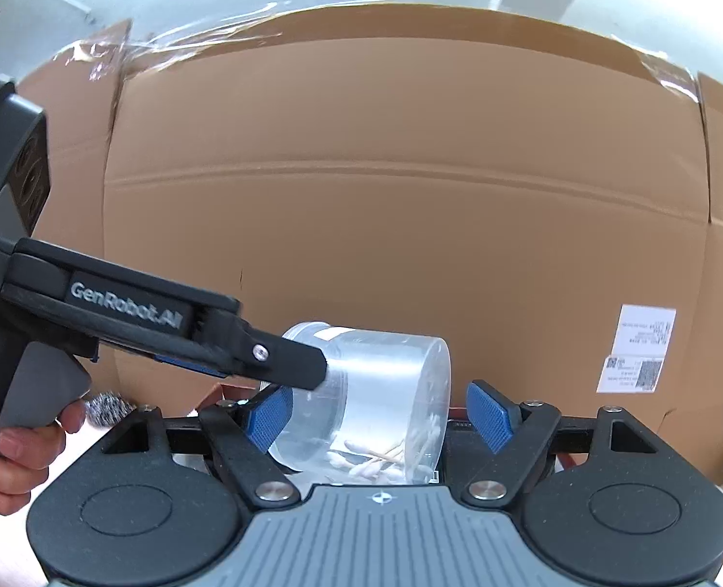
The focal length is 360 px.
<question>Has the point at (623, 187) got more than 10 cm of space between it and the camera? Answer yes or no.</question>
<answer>Yes</answer>
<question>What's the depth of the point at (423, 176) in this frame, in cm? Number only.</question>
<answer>31.1</answer>
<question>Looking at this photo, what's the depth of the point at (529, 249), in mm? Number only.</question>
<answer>310</answer>
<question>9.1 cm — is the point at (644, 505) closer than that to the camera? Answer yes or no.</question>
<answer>Yes</answer>
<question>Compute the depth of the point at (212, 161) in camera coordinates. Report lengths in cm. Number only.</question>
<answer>33.7</answer>
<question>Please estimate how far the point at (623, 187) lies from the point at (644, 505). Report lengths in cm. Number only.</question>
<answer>35.1</answer>
